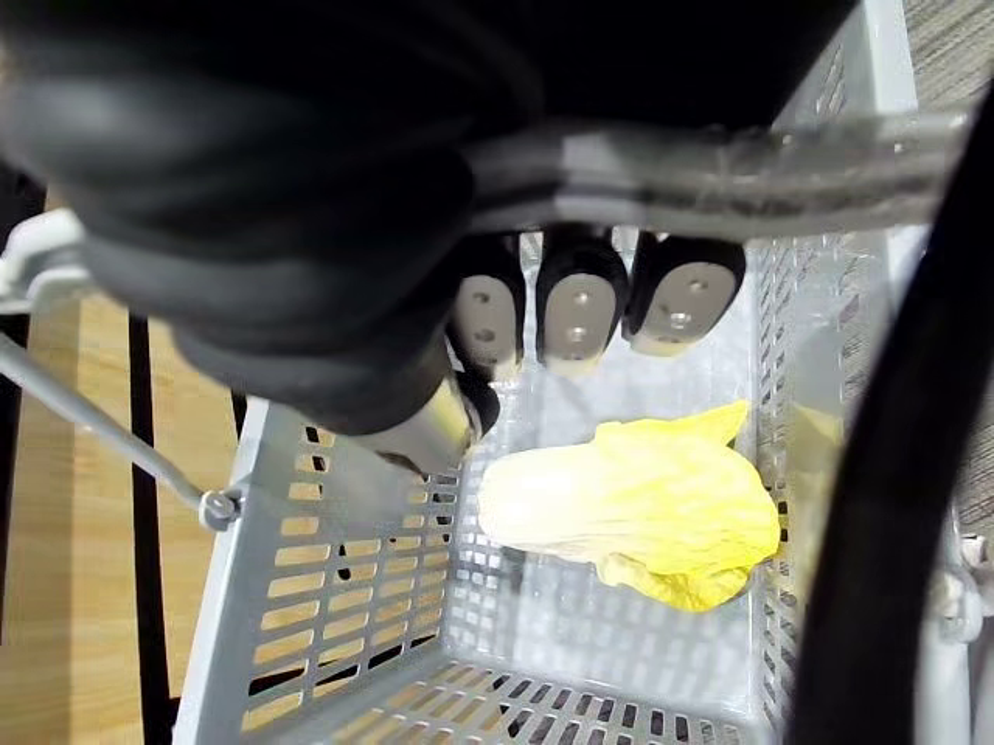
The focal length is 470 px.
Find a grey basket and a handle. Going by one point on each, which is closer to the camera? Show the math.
Grey basket: at (311, 623), depth ≈ 22.3 cm
Handle: at (744, 154), depth ≈ 6.3 cm
Compare the depths: 6.3 < 22.3
Answer: handle
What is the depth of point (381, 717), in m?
0.238
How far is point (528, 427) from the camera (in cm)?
34.2
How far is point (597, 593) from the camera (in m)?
0.305
